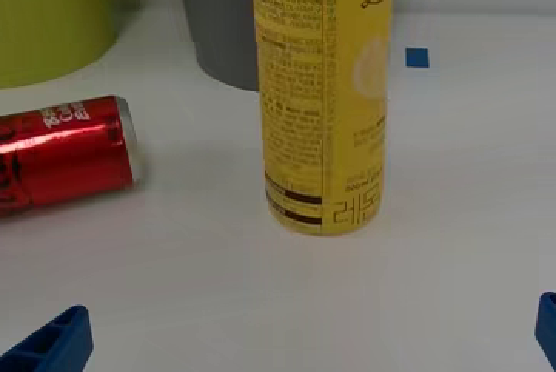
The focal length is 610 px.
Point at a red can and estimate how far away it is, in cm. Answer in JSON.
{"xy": [0, 165], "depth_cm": 30.4}
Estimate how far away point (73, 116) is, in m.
0.322
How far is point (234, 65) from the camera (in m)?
0.444
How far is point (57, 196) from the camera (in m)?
0.324
